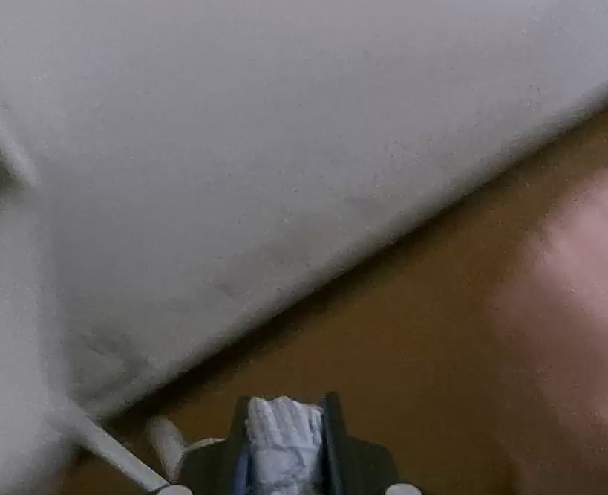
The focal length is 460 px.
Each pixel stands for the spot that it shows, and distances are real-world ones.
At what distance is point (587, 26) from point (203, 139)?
1259 mm

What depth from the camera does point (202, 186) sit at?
79.9cm

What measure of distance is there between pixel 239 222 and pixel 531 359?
58.9 centimetres

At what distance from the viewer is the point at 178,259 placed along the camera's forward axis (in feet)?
2.768

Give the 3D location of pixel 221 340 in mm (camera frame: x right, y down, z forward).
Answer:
(-186, 207, 1006)

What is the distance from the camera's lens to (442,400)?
837 millimetres

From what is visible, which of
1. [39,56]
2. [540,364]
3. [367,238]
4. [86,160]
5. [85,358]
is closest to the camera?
[540,364]

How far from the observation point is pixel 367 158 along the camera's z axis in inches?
37.56

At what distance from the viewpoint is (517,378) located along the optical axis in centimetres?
48.8

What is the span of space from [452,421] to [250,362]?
0.493 metres

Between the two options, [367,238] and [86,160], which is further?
[367,238]

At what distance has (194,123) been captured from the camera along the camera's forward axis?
0.735m

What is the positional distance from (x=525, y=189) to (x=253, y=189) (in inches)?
33.44

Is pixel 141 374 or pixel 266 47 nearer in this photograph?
pixel 266 47

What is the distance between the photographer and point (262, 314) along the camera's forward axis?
1.028 m

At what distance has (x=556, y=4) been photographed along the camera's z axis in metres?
1.025

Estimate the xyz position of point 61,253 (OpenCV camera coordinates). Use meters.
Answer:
(-0.420, 0.002, 0.717)

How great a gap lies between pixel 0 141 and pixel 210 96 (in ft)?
1.161

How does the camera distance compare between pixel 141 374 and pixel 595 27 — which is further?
pixel 595 27

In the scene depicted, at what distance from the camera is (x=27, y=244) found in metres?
0.342

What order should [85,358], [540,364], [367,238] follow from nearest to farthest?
[540,364] → [85,358] → [367,238]

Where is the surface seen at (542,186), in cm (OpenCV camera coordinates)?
(70.9, -19.9, 123.1)

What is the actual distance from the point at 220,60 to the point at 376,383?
2.257ft
